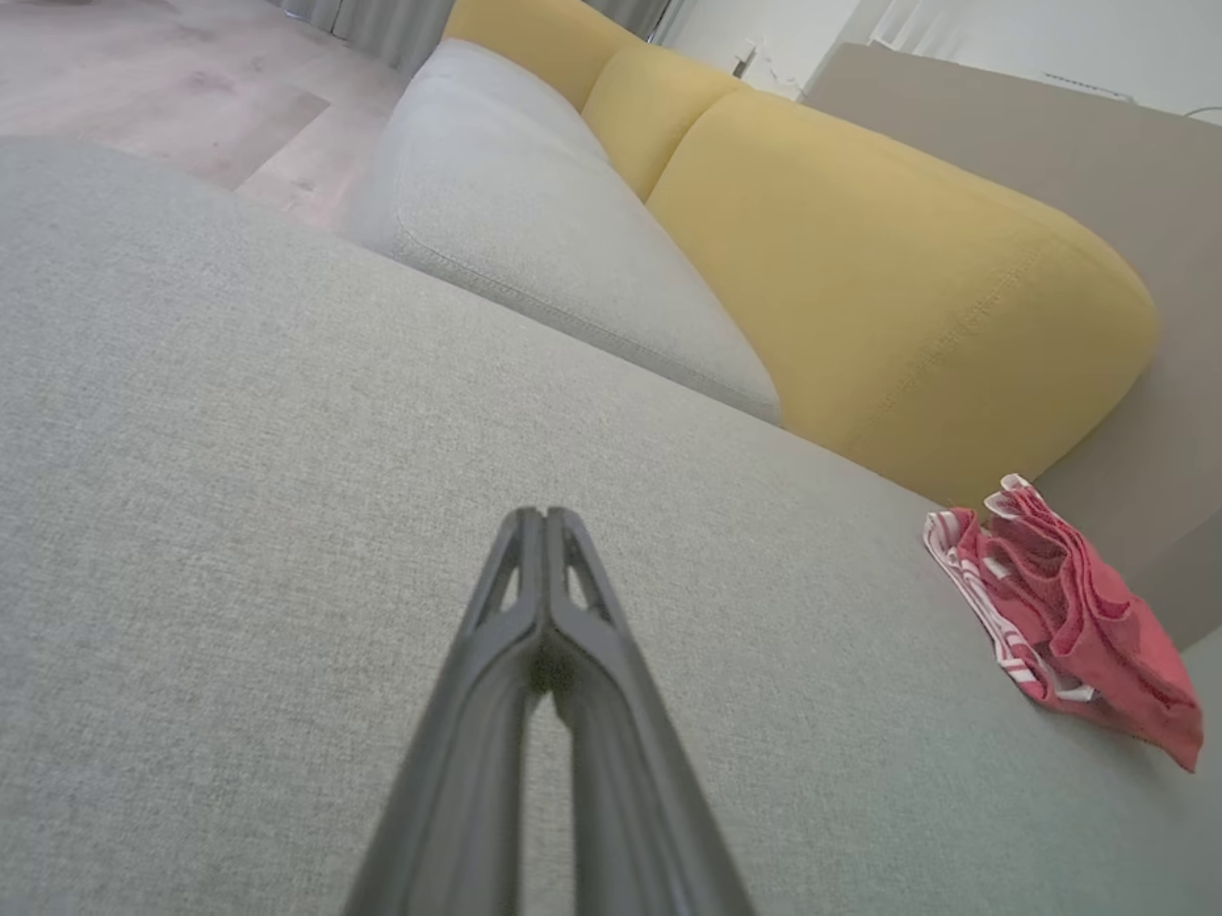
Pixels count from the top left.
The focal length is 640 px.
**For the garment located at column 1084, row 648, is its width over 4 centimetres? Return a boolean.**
true

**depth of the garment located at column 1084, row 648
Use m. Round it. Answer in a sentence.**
Seen from the camera, the garment located at column 1084, row 648 lies at a depth of 0.39 metres.

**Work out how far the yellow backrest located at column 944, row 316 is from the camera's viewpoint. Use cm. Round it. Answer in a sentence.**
From where the picture was taken, the yellow backrest located at column 944, row 316 is about 73 centimetres away.

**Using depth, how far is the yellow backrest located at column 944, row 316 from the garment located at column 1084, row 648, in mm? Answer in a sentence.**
From the yellow backrest located at column 944, row 316 to the garment located at column 1084, row 648 it is 460 millimetres.

